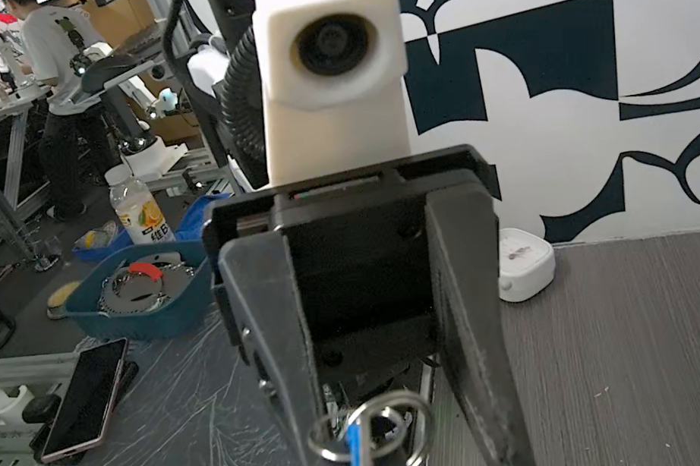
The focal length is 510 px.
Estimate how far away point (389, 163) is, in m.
0.179
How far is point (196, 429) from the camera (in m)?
0.613
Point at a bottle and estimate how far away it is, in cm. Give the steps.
Position in the image: (132, 198)
Endpoints: (115, 167), (154, 242)
Size in the image = √((154 - 115)² + (242 - 167)²) = 85 px
Physical size ≈ 14.3 cm
Depth = focal length · physical size / size in the image = 510 · 14.3 / 85 = 85.8 cm
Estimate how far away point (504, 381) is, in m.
0.122
